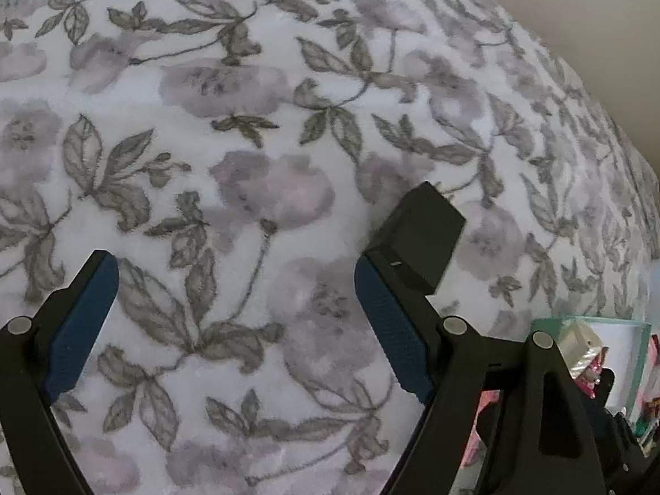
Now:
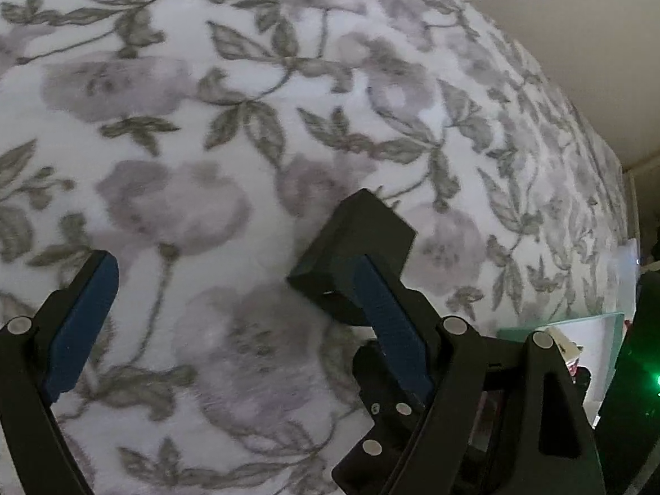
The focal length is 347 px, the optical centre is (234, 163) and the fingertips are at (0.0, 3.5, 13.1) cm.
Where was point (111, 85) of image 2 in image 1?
[221, 87]
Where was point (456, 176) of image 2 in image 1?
[501, 178]
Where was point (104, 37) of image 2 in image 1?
[209, 46]
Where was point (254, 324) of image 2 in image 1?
[333, 290]
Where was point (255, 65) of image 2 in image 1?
[339, 77]
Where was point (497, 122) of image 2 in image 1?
[538, 133]
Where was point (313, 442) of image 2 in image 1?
[372, 402]
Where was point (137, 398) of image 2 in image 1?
[231, 351]
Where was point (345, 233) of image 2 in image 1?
[405, 220]
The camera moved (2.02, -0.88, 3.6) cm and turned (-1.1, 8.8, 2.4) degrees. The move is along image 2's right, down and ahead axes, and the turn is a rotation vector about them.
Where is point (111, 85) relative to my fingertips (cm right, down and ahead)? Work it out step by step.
Same point in image 1: (221, 87)
Lens distortion: too large to triangulate
Depth by eye ~ 15.8 cm
Right of the camera ~ -6.0 cm
Down from the camera ~ -3.8 cm
From the fingertips = (right, down, depth) - fingertips = (-6.0, -3.8, 15.8) - (0.0, 3.5, 13.1) = (-6.0, -7.3, 2.7) cm
Between the fingers? no
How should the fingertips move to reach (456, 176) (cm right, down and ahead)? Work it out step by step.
Same point in image 1: (501, 178)
Lens distortion: too large to triangulate
Depth by eye ~ 19.3 cm
Right of the camera ~ 14.5 cm
Down from the camera ~ 0.9 cm
From the fingertips = (right, down, depth) - fingertips = (14.5, 0.9, 19.3) - (0.0, 3.5, 13.1) = (14.5, -2.6, 6.2) cm
Between the fingers? no
